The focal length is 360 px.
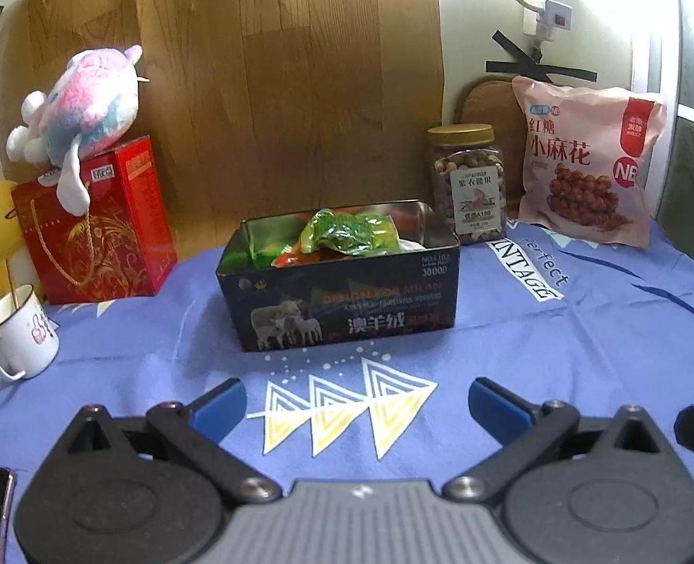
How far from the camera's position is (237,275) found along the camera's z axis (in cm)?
27.5

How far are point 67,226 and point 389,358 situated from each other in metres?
0.424

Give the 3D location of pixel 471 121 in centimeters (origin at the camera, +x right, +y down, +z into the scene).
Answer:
(18.0, -24.0, 46.4)

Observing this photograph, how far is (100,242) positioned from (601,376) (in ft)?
1.853

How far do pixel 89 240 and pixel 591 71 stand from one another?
807mm

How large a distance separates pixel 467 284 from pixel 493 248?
0.093 m

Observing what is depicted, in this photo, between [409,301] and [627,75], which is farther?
[627,75]

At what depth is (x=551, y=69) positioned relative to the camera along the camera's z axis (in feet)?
1.403

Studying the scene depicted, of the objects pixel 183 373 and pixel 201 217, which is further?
pixel 201 217

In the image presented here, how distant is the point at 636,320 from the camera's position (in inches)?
11.24

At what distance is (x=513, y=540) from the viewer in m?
0.041

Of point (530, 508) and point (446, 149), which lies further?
point (446, 149)

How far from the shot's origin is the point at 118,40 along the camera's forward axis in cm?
33.4

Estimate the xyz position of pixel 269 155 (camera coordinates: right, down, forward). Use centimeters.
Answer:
(-11.0, -17.9, 47.1)

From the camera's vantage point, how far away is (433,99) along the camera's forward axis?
447 mm

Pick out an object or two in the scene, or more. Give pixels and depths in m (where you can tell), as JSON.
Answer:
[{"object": "plush toy", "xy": [86, 110], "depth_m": 0.271}, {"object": "black tin box", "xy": [344, 300], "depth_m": 0.294}, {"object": "pink snack bag", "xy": [591, 162], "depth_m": 0.377}, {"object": "white mug", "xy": [20, 334]}, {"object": "red gift box", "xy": [101, 229], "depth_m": 0.363}]

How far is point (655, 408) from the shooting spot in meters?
0.201

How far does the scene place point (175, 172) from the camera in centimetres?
46.1
